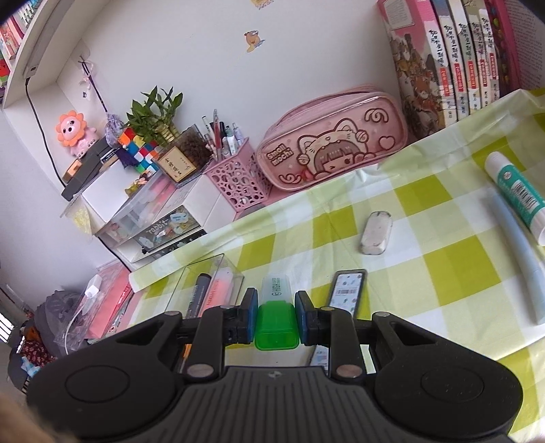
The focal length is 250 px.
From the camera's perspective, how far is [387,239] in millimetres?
221

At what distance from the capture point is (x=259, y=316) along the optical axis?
12.0 cm

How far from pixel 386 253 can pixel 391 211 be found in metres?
0.058

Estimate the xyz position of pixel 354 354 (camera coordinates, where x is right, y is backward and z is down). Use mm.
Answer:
(23, -65, 34)

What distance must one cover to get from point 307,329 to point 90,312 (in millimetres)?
682

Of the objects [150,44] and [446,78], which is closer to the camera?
[446,78]

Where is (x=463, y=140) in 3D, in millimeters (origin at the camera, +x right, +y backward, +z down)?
(208, -206, -105)

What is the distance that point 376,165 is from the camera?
0.291 meters

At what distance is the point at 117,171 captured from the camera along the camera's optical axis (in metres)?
0.388

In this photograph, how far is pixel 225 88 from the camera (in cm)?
36.7

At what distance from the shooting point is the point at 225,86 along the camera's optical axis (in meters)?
0.365

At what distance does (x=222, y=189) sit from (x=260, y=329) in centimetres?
35.1

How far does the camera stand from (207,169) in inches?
16.29

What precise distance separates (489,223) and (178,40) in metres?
0.494

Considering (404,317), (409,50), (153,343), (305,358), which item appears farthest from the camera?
(409,50)

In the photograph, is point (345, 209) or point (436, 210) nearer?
point (436, 210)

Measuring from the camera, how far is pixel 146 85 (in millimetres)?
360
